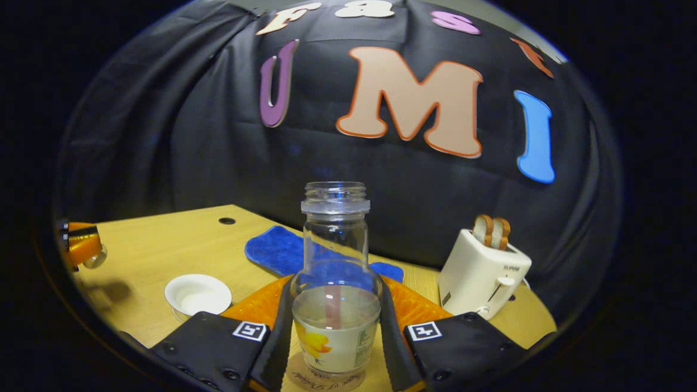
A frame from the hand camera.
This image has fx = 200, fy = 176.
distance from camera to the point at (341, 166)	0.53 m
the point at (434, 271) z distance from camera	0.49 m
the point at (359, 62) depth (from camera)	0.45 m
